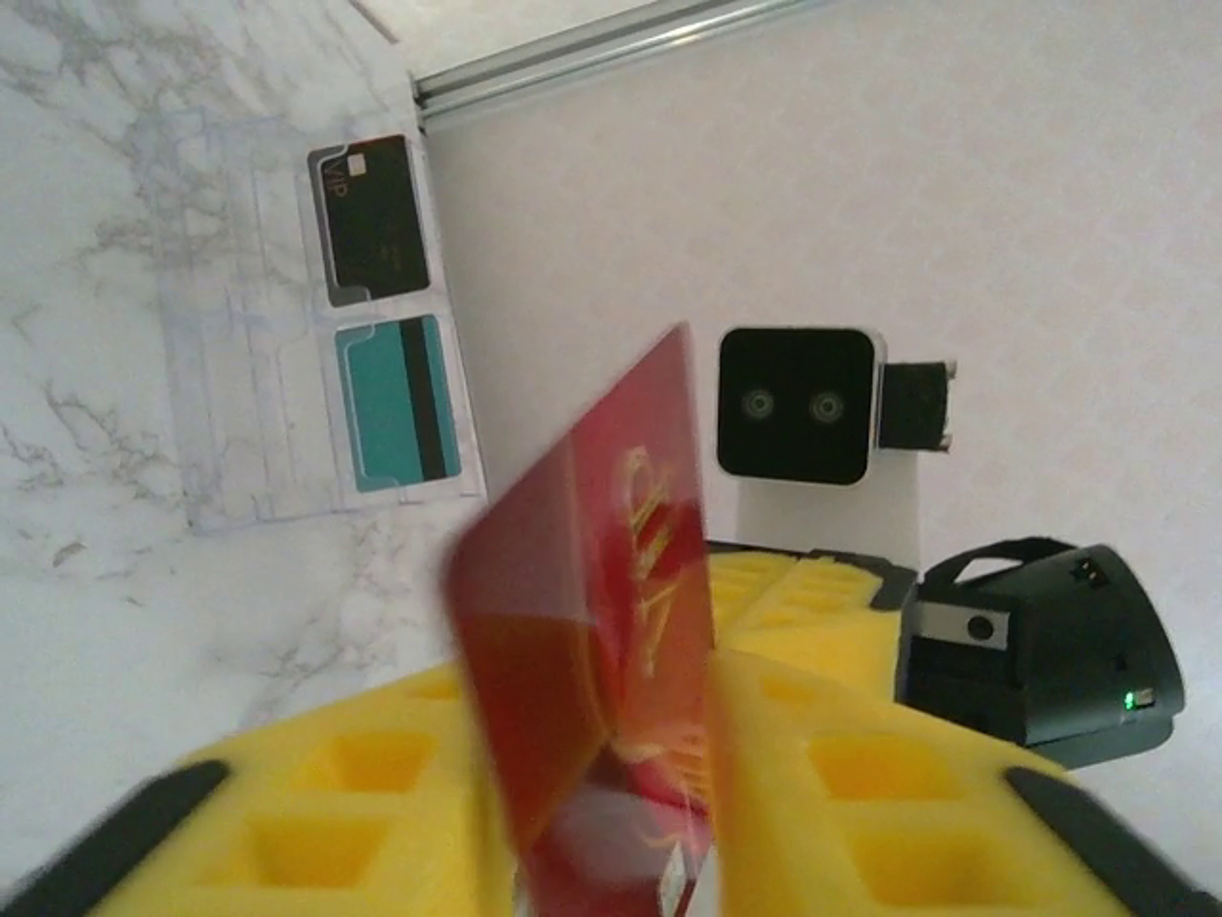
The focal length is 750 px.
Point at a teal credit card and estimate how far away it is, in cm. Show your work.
Location: (392, 367)
Endpoints: (386, 323), (410, 484)
Apparent size = √((410 − 386)² + (484 − 323)²) = 163 px
Real size ≈ 8.5 cm
Distance = focal length × real size ÷ apparent size = 750 × 8.5 ÷ 163 = 39.1 cm
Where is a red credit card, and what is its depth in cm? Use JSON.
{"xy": [579, 602], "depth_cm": 7.3}
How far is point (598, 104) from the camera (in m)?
0.74
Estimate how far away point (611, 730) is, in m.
0.08
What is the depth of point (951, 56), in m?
0.67
